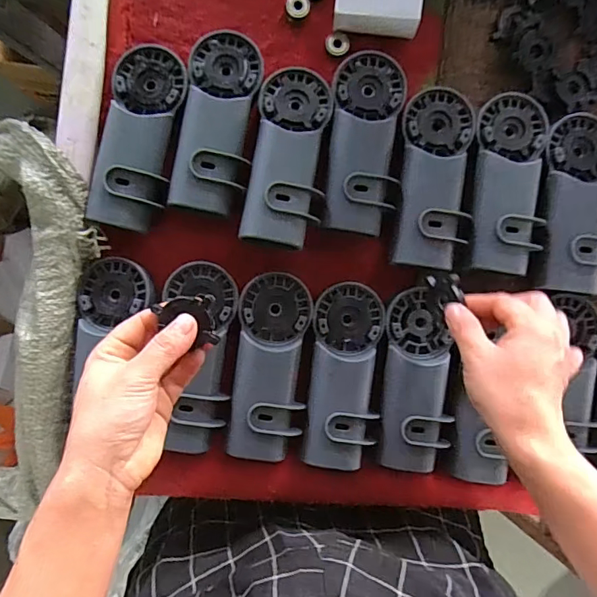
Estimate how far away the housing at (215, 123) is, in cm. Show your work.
Edge pixels: (231, 31), (201, 211)
Physical size ≈ 15.7 cm
Size in the image = √((231 − 201)² + (211 − 31)²) = 182 px
Focal length ≈ 460 px
Distance = focal length × physical size / size in the image = 460 × 15.7 / 182 = 39.7 cm
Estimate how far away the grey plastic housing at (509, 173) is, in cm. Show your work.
Edge pixels: (514, 91), (504, 274)
Physical size ≈ 16.2 cm
Size in the image = √((514 − 504)² + (274 − 91)²) = 183 px
Distance = focal length × physical size / size in the image = 460 × 16.2 / 183 = 40.7 cm
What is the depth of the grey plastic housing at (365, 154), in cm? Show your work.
Edge pixels: (372, 51), (359, 233)
Physical size ≈ 16.1 cm
Size in the image = √((372 − 359)² + (233 − 51)²) = 182 px
Distance = focal length × physical size / size in the image = 460 × 16.1 / 182 = 40.7 cm
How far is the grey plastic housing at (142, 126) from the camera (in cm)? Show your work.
Edge pixels: (156, 45), (120, 228)
Physical size ≈ 16.2 cm
Size in the image = √((156 − 120)² + (228 − 45)²) = 187 px
Distance = focal length × physical size / size in the image = 460 × 16.2 / 187 = 39.9 cm
